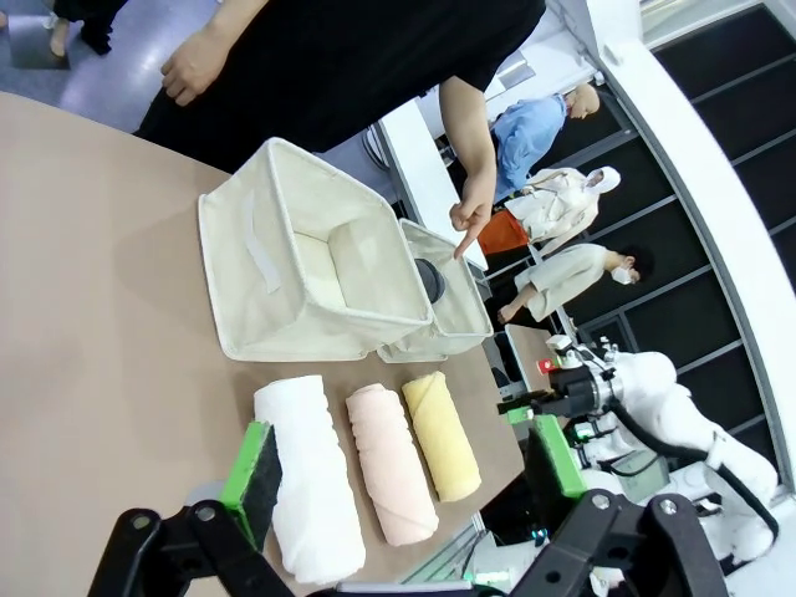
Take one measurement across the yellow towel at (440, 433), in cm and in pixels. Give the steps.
True size: about 20.7 cm
Opposite edges: (421, 379), (464, 497)
Size in pixels = sqrt((464 - 421)^2 + (497 - 379)^2) = 126 px
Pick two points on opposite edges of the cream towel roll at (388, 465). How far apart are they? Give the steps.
True size: about 7.6 cm
Opposite edges: (363, 474), (418, 455)
Size in pixels = sqrt((418 - 363)^2 + (474 - 455)^2) = 58 px
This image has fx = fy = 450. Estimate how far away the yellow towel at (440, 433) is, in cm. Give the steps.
Depth = focal length * true size / size in pixels = 450 * 20.7 / 126 = 73.9 cm
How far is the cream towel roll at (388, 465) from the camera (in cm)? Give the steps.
Depth = focal length * true size / size in pixels = 450 * 7.6 / 58 = 59.0 cm
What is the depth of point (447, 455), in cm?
68.7
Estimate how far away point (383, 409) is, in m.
0.57
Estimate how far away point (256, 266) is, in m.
0.46
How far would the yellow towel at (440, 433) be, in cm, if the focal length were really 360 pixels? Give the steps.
Depth = focal length * true size / size in pixels = 360 * 20.7 / 126 = 59.1 cm
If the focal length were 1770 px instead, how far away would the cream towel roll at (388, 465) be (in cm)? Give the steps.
Depth = focal length * true size / size in pixels = 1770 * 7.6 / 58 = 231.9 cm
